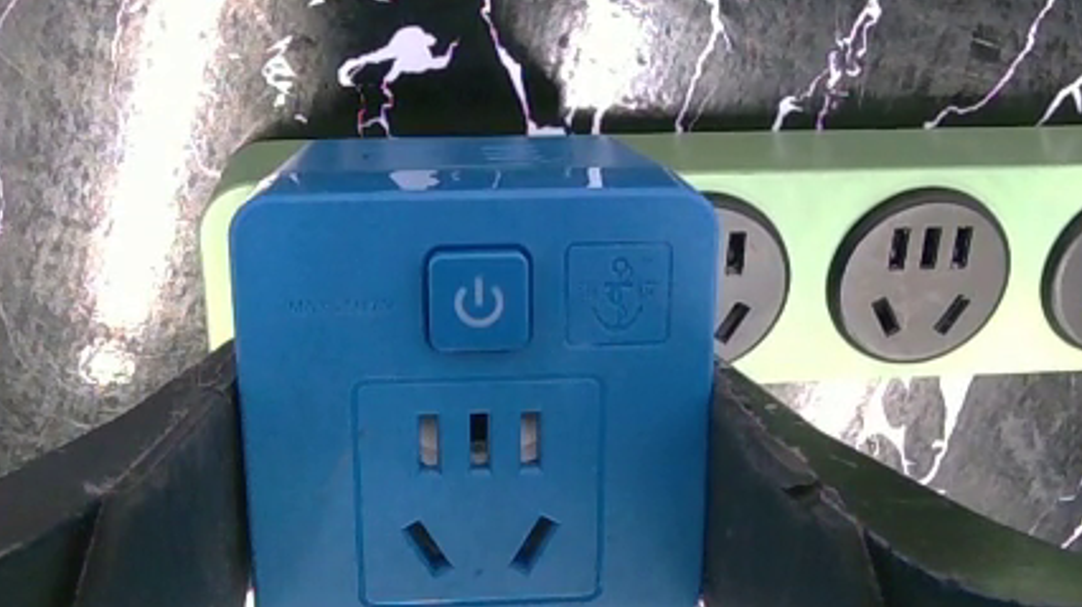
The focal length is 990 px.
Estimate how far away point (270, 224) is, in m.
0.12
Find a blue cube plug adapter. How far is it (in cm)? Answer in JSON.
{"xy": [476, 361], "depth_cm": 12.3}
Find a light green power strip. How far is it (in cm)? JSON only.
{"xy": [814, 184], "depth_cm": 18.6}
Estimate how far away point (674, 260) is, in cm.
12.1
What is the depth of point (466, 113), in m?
0.20
